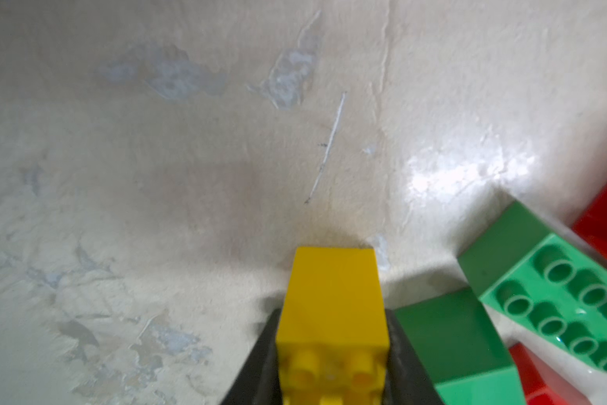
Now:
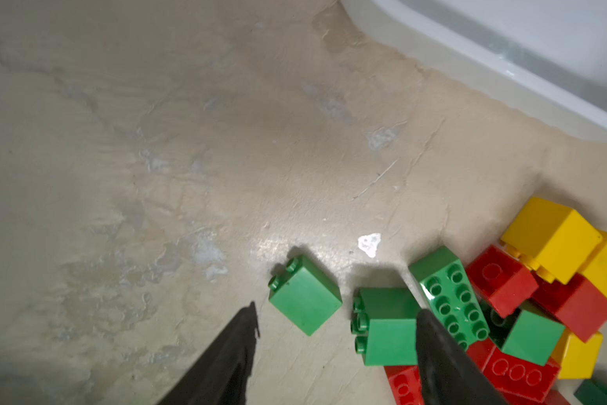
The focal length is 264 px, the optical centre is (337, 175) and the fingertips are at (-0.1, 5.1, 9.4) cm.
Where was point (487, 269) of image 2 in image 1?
out of view
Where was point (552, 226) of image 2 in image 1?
out of view
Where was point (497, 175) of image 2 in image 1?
out of view
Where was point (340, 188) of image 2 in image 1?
[276, 199]
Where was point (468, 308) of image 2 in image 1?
out of view
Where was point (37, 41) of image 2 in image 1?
out of view
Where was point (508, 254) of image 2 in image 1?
out of view
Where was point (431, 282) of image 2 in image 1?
[502, 295]
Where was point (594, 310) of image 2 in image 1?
out of view
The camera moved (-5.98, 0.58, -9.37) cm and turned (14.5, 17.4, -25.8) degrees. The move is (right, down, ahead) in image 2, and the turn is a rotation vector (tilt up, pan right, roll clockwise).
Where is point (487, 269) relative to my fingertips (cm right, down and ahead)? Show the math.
Same point in image 1: out of view, so can't triangulate
Estimated depth: about 18.8 cm
Right of the camera: about 10.8 cm
Down from the camera: about 6.3 cm
From the fingertips = (right, down, depth) - fingertips = (10.8, 6.3, 18.8) - (-0.1, 5.1, 9.4) = (10.9, 1.2, 9.4) cm
Between the fingers? no
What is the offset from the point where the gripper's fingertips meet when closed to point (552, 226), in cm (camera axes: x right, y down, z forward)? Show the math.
Same point in image 1: out of view, so can't triangulate
Estimated depth: about 17.3 cm
Right of the camera: about 14.2 cm
Down from the camera: about 3.2 cm
From the fingertips = (right, down, depth) - fingertips = (14.2, 3.2, 17.3) - (-0.1, 5.1, 9.4) = (14.3, -1.9, 7.9) cm
Between the fingers? no
